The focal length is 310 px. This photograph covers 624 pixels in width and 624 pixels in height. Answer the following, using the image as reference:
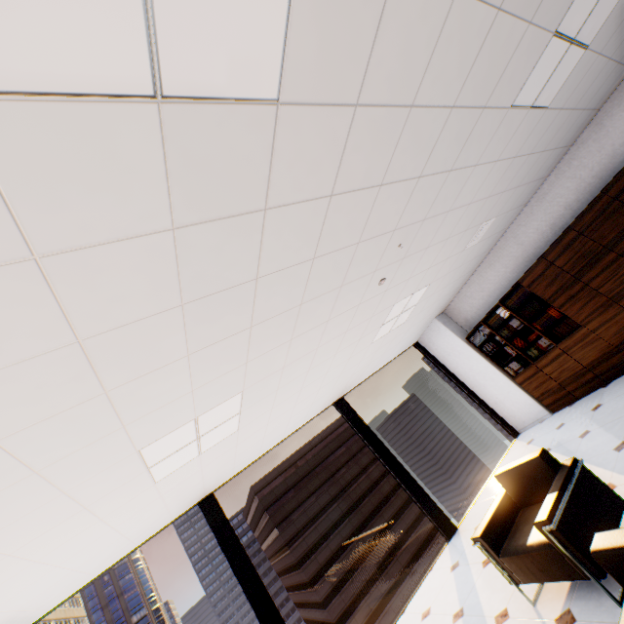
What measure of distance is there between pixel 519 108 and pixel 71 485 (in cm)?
484

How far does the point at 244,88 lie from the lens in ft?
3.93

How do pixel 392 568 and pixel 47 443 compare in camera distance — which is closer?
pixel 47 443

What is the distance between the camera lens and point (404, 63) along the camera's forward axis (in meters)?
1.63

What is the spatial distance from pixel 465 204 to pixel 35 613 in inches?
269

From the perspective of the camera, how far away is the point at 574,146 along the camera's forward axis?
196 inches

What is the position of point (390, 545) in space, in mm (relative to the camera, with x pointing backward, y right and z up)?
(-53750, 13521, -40229)

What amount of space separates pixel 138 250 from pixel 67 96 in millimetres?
588

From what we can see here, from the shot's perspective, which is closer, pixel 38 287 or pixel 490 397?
pixel 38 287

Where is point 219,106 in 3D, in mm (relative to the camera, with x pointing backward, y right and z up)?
(-1187, -350, 781)

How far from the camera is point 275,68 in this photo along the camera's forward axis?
1.22 meters

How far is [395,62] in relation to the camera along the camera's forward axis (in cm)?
159

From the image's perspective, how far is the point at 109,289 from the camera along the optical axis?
1.40 metres

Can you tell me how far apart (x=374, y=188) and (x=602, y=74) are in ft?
12.5

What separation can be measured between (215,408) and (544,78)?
4.24 meters

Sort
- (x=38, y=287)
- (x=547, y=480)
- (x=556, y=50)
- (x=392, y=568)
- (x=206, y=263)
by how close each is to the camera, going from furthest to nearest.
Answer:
(x=392, y=568) > (x=547, y=480) > (x=556, y=50) > (x=206, y=263) > (x=38, y=287)

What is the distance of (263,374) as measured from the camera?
3184mm

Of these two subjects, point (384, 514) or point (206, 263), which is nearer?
point (206, 263)

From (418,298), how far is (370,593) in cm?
6254

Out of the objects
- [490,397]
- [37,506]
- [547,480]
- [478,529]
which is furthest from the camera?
[490,397]

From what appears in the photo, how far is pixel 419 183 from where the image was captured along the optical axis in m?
2.60

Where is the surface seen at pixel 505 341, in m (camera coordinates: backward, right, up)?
(-6.54, 4.06, -0.62)

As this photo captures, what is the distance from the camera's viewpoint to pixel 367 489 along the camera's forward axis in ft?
193
